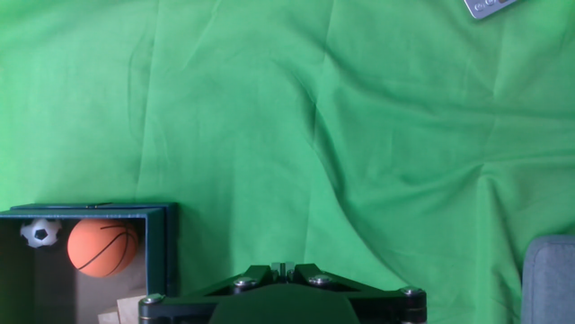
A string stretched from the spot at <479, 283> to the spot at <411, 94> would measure 20.7 cm.
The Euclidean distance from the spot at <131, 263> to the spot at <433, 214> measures 31.7 cm.
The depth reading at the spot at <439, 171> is 42.5 cm.
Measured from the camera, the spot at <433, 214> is 42.4 cm away.
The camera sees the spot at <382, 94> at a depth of 42.5 cm.
